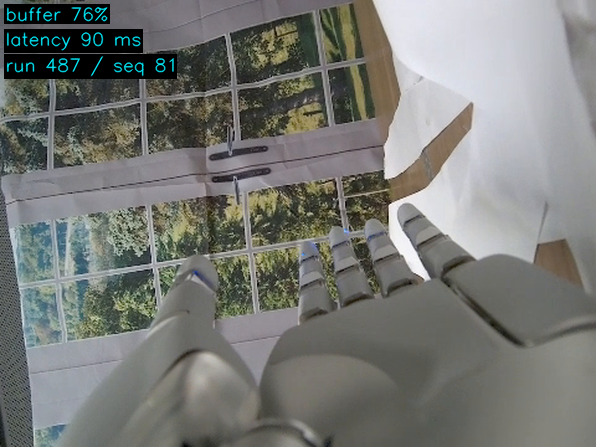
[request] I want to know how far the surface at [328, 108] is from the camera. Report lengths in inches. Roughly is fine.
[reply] 23
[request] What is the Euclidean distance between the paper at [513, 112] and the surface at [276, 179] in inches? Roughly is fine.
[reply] 19
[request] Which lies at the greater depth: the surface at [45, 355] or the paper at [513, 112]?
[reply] surface at [45, 355]
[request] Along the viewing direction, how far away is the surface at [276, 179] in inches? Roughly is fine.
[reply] 23
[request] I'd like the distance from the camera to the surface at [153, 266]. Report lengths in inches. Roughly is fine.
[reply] 23
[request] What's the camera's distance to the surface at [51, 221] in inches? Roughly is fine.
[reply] 24
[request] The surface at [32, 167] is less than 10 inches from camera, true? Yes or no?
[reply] No.
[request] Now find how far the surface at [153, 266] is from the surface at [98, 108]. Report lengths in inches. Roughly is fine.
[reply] 13
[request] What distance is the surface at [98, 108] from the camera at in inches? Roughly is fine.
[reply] 25
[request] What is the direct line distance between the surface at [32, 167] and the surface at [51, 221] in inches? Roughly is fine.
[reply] 5
